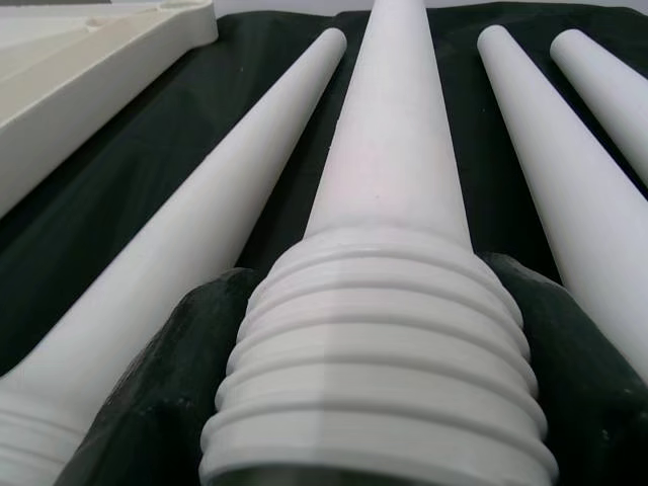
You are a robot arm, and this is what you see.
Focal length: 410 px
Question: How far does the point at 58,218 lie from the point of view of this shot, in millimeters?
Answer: That's 194 mm.

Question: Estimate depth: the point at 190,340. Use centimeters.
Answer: Depth: 6.4 cm.

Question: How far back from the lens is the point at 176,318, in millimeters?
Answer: About 68 mm.

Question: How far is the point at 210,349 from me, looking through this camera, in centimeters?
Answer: Depth: 6.4 cm.

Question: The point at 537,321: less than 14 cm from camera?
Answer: Yes

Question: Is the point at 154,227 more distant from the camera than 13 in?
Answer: No

